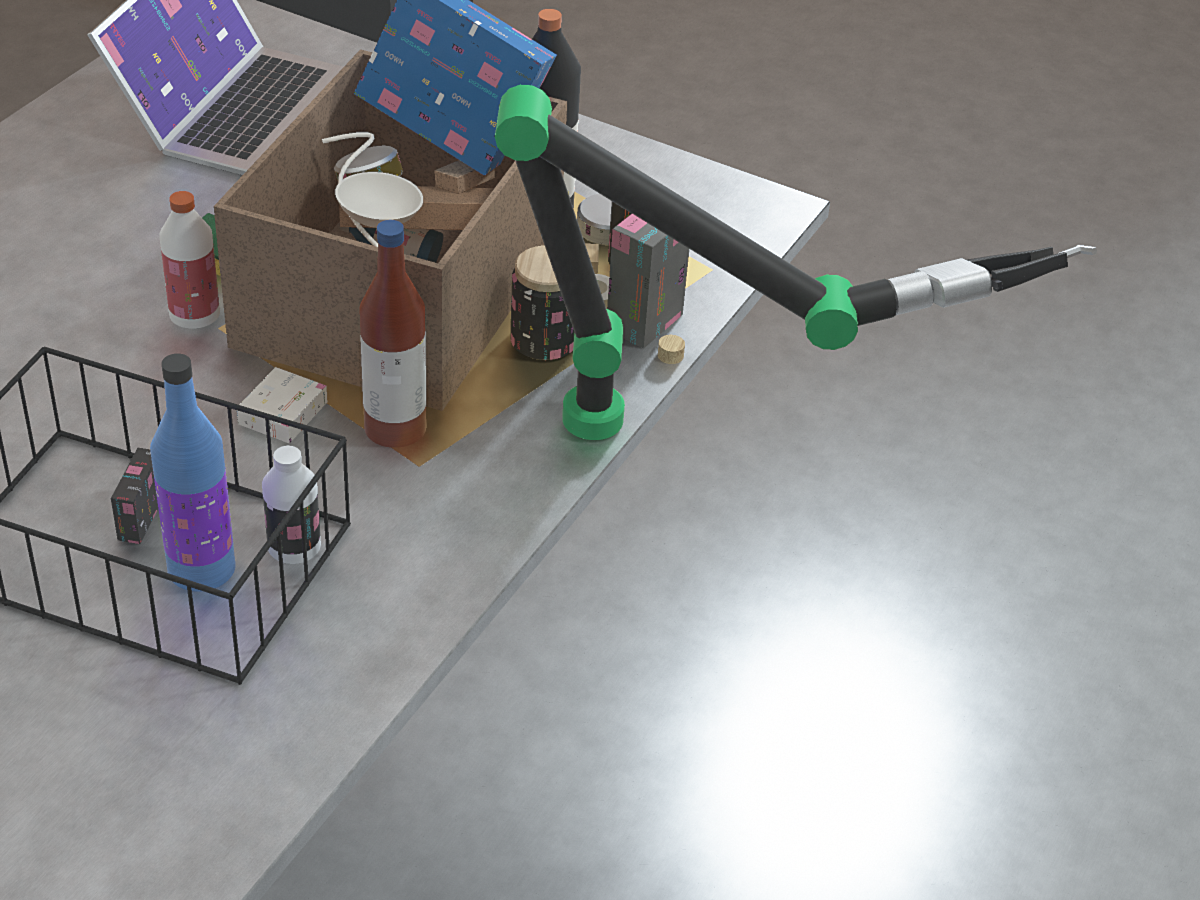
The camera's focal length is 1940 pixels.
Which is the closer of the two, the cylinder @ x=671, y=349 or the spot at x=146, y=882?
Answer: the spot at x=146, y=882
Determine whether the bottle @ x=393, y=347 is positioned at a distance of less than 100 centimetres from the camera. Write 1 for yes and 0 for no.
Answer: 0
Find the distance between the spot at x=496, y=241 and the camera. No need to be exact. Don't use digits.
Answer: two hundred forty-three centimetres
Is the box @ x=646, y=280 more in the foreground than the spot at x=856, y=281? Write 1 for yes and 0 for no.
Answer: 1
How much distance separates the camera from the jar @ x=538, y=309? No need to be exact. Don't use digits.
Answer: two hundred forty-three centimetres
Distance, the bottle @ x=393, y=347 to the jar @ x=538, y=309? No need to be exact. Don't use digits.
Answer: twenty-five centimetres
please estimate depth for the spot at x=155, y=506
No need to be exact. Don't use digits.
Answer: two hundred twenty-five centimetres
